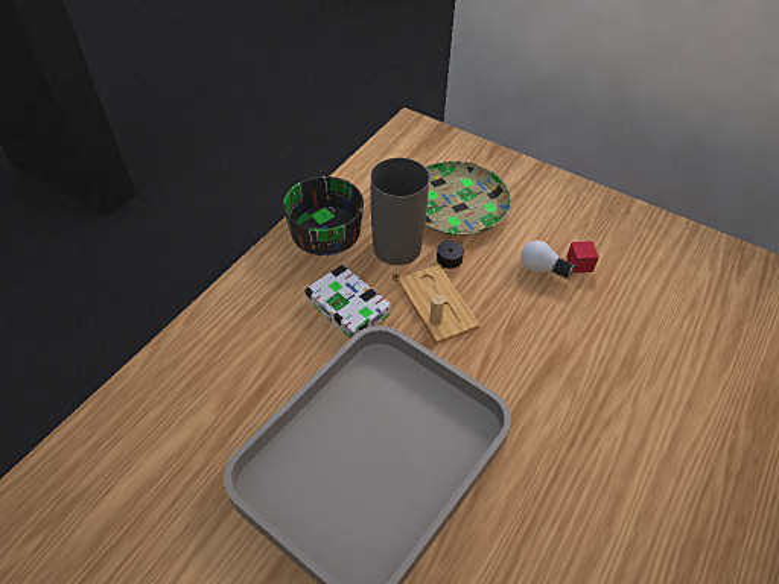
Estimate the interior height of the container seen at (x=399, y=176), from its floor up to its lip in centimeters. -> 13.6
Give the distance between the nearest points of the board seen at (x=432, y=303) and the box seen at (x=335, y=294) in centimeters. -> 3.4
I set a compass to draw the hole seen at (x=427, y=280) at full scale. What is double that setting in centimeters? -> 2.2
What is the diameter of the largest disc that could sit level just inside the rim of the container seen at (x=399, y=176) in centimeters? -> 7.9
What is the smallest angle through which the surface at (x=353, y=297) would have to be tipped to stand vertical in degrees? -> 90
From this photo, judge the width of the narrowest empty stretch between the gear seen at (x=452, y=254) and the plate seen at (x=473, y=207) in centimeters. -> 1.6
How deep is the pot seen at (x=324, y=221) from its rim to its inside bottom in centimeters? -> 5.6
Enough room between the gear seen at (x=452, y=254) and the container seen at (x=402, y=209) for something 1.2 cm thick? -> yes
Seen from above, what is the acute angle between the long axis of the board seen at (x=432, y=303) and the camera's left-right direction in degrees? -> 65
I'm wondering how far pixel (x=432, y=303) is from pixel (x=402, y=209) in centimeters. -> 13.5
